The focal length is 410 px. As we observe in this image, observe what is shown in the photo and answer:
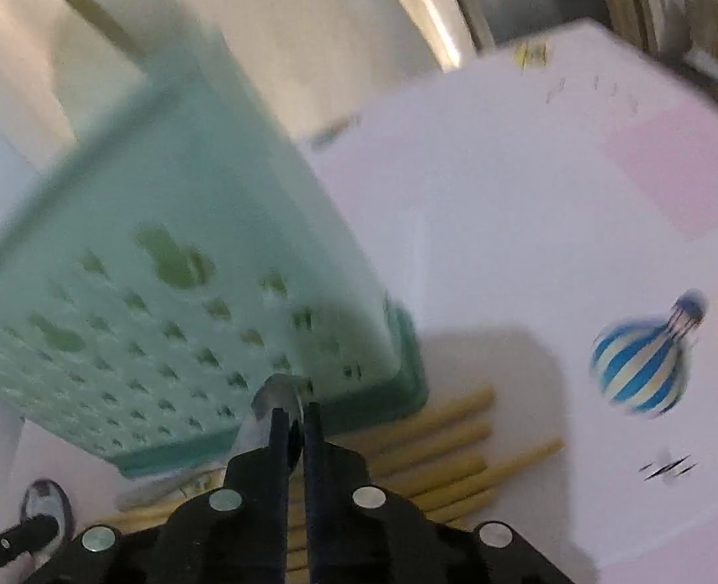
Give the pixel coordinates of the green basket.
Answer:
(137,307)

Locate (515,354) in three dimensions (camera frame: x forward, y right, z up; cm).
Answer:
(16.0, 6.6, -2.5)

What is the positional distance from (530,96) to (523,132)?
50 millimetres

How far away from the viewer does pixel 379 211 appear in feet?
0.832

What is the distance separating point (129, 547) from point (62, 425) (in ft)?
0.451

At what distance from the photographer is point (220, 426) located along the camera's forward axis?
0.157 m

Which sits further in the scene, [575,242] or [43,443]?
[43,443]

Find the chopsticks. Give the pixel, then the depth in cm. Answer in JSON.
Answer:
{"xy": [457, 453], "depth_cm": 14.4}

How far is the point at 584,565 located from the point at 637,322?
0.096 m

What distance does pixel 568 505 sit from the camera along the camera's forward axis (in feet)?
0.374

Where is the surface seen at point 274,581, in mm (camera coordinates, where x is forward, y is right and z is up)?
(60, -14, -54)

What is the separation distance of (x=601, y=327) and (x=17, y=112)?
4.765ft

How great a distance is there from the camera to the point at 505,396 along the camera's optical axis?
151 mm

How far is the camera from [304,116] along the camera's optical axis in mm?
1160

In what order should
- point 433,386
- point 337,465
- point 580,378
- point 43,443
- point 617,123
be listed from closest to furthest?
point 337,465 → point 580,378 → point 433,386 → point 617,123 → point 43,443

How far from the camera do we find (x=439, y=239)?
217mm

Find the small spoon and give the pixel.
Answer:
(274, 407)

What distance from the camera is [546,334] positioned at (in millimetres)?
158

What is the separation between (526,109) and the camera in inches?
9.97

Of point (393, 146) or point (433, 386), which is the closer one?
point (433, 386)
